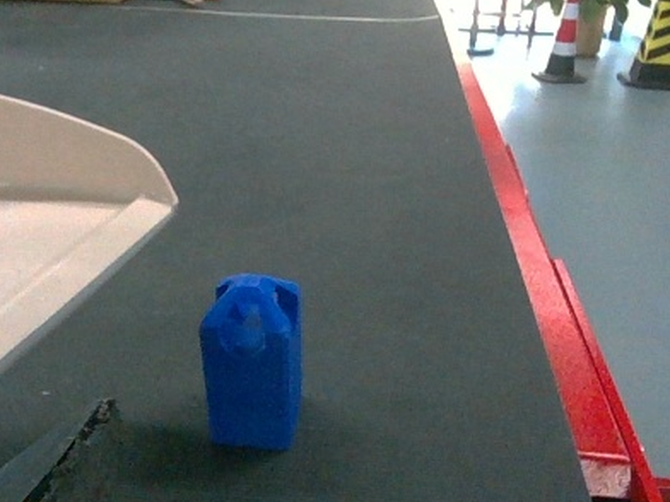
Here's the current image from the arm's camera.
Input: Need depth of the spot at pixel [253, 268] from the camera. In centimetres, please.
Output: ~55.1 cm
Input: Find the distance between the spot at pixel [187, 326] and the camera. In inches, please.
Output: ~18.7 in
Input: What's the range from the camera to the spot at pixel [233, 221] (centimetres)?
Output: ~62.8 cm
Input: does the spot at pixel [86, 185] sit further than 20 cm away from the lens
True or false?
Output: true
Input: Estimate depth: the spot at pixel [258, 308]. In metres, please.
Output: ~0.331 m
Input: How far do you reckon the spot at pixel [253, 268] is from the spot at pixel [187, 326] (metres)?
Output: ~0.093 m
